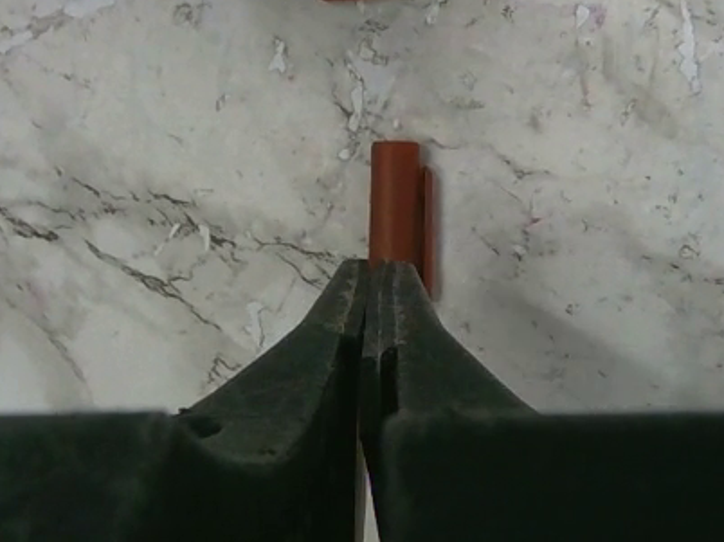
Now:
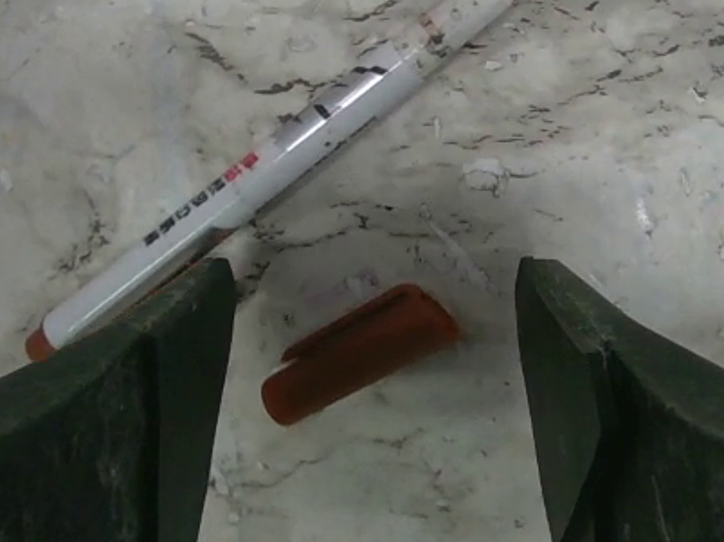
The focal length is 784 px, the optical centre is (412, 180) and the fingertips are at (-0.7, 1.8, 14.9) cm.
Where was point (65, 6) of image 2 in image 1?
out of view
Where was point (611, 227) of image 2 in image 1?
out of view
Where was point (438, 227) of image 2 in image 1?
[686, 5]
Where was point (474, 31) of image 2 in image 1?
out of view
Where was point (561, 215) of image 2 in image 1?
out of view
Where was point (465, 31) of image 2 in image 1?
out of view
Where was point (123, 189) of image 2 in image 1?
out of view
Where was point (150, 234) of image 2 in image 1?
out of view
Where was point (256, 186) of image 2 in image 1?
out of view
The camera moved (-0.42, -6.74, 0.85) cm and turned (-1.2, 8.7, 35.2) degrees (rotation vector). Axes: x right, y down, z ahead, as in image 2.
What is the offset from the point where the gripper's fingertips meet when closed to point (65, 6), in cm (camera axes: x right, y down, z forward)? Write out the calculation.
Same point in image 1: out of view, so can't triangulate
Depth by eye ~ 15.2 cm
Right of the camera = (x - centre x) * depth / focal length = (65 - 412) * 15.2 / 784 = -6.7 cm
Down from the camera = (y - centre y) * depth / focal length = (6 - 180) * 15.2 / 784 = -3.4 cm
From the fingertips = (right, down, depth) - fingertips = (-6.7, -3.4, 15.2) - (-0.7, 1.8, 14.9) = (-6.0, -5.2, 0.3) cm
Would closing now pinch that exact spot? no
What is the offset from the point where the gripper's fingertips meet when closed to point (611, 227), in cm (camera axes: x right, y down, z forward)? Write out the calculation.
Same point in image 1: out of view, so can't triangulate
Depth by eye ~ 15.2 cm
Right of the camera = (x - centre x) * depth / focal length = (611 - 412) * 15.2 / 784 = 3.9 cm
Down from the camera = (y - centre y) * depth / focal length = (227 - 180) * 15.2 / 784 = 0.9 cm
From the fingertips = (right, down, depth) - fingertips = (3.9, 0.9, 15.2) - (-0.7, 1.8, 14.9) = (4.6, -0.9, 0.3) cm
Would closing now pinch that exact spot? maybe
